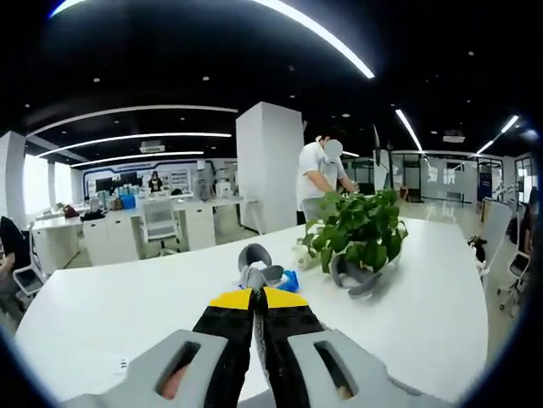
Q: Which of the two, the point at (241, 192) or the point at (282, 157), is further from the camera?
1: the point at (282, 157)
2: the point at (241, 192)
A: 2
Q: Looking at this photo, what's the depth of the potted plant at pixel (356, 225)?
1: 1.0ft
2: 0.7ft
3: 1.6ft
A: 3
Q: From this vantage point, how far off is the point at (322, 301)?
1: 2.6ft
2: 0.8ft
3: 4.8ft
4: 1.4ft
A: 4
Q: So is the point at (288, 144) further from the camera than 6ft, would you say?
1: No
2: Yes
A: 2
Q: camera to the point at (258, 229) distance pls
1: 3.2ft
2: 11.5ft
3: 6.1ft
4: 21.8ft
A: 2
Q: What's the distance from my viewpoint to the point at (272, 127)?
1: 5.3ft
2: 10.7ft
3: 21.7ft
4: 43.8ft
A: 2
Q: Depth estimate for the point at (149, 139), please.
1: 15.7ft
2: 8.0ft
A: 1
